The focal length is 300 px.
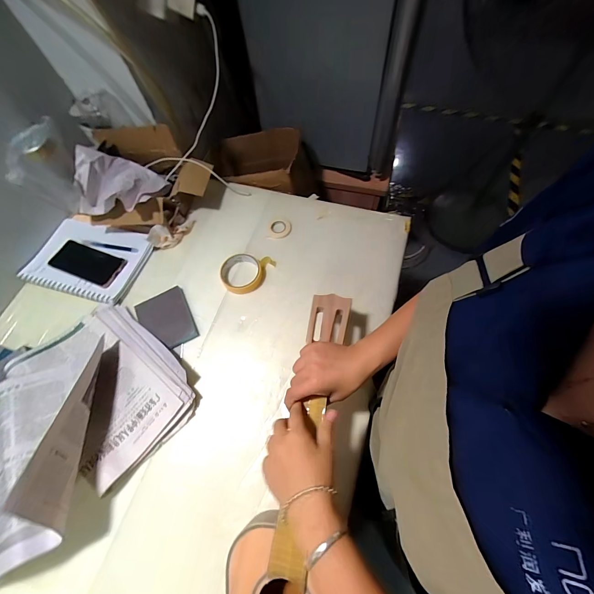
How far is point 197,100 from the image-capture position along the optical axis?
751 mm

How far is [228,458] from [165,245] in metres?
0.459

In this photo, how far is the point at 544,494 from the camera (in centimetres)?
14.7

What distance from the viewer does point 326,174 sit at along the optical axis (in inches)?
34.46

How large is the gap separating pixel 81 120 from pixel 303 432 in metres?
0.814

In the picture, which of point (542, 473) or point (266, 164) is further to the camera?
point (266, 164)

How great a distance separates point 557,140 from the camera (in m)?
1.308

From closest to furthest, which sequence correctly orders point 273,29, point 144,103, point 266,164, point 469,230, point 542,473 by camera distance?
1. point 542,473
2. point 273,29
3. point 144,103
4. point 266,164
5. point 469,230

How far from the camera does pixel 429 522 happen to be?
193 millimetres

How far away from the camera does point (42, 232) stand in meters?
0.696

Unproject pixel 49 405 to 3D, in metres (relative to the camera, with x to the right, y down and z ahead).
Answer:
(-0.412, 0.181, 0.494)

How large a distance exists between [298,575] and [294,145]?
0.870m

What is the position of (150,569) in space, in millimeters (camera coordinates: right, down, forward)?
(-216, 401, 437)

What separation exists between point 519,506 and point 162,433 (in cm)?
50.2

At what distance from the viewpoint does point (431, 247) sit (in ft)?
4.504

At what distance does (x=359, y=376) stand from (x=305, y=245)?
0.342m

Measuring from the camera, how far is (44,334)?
609 millimetres

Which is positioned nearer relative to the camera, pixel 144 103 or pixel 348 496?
pixel 348 496

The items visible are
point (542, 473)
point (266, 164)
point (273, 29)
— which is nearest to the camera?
point (542, 473)

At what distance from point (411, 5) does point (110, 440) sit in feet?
2.966

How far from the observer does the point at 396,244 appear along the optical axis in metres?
0.634

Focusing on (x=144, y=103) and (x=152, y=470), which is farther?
(x=144, y=103)

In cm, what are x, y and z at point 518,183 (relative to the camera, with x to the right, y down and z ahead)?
(105.1, -53.6, 140.6)
